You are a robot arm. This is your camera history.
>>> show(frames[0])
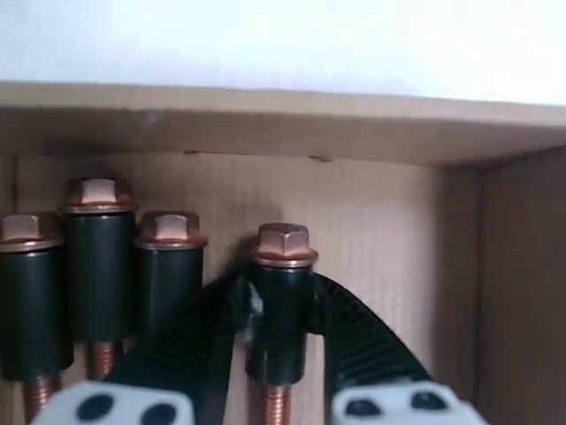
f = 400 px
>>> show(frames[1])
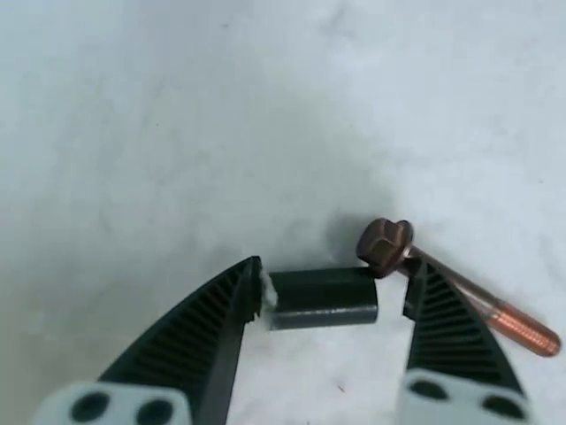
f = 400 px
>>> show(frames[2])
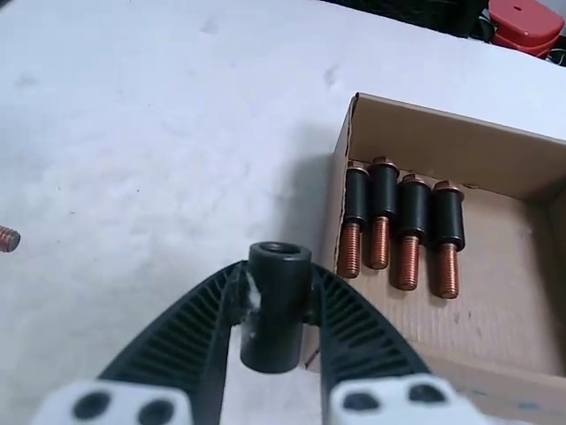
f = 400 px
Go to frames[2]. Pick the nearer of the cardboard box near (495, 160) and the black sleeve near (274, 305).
The black sleeve.
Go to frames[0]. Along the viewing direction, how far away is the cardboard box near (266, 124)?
9.7 centimetres.
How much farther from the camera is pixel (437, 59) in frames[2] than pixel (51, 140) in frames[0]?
25.3 centimetres.
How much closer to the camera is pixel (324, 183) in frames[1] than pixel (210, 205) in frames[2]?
10.4 centimetres.
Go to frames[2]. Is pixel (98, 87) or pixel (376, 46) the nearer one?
Pixel (98, 87).
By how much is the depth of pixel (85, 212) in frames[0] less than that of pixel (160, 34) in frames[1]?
2.2 centimetres.
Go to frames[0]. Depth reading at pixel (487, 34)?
13.7 centimetres.
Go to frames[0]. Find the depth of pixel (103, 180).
11.1 centimetres.
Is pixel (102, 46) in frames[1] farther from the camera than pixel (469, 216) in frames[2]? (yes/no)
No.
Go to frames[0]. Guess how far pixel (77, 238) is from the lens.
10.6 centimetres.
